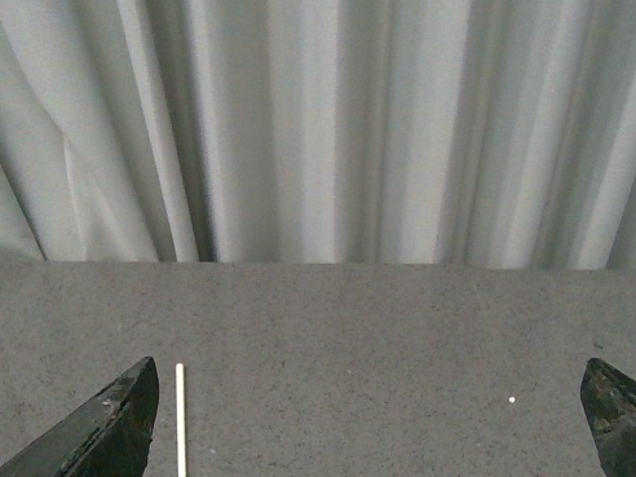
So how far is the surface at 76,469 from the surface at 228,166? (in m) Return JSON.
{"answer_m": 0.580}
Estimate the true distance between the surface at 508,277 and the chopstick at 181,458. (in m) Return JSON.
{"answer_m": 0.448}
Estimate how far the surface at 273,57 lies from the surface at 340,44 in the physical scene. (in m) Return JSON.
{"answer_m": 0.091}
Compute the depth of the chopstick at 181,458 in camera coordinates. (in m) Return JSON.
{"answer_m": 0.416}
Distance, the surface at 486,277 to the surface at 261,391? (in m) Return JSON.
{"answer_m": 0.333}
From where this photo was taken, how far away is the surface at 273,57? (in m) Return JSON.
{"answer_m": 0.606}
